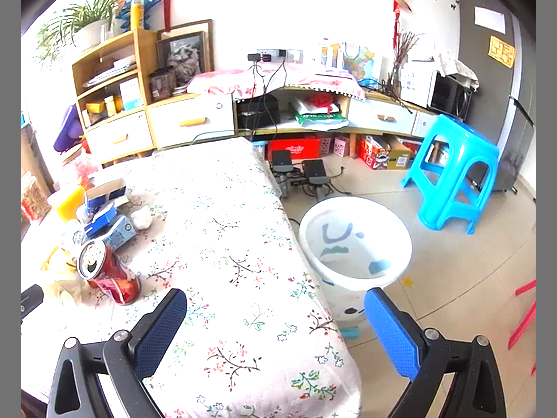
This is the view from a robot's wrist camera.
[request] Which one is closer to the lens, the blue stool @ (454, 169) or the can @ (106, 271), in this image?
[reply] the can
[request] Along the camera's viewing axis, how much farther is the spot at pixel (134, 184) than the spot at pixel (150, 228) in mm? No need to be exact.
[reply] around 104 mm
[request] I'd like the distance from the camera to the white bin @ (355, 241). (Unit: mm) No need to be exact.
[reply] around 437 mm
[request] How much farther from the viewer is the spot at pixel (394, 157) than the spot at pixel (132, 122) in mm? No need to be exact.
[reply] around 327 mm
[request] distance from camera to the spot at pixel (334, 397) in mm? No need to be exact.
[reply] around 139 mm
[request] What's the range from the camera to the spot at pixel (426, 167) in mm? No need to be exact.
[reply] around 951 mm
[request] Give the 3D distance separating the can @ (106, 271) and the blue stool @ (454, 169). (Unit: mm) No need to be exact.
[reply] around 1014 mm
